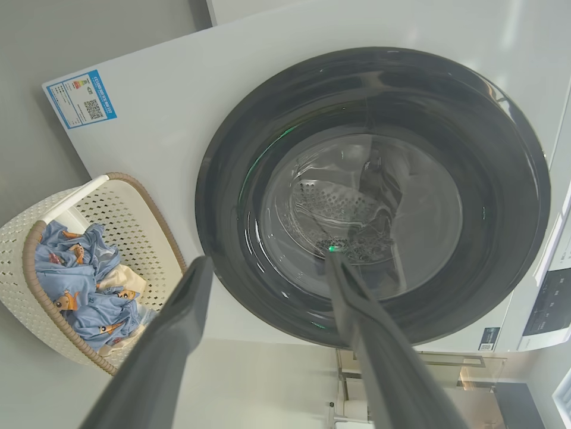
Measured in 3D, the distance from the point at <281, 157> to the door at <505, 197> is 10.8 in.
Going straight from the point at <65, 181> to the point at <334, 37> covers 17.8 in.
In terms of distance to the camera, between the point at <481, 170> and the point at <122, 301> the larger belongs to the point at <122, 301>.
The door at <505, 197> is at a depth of 14.2 in.
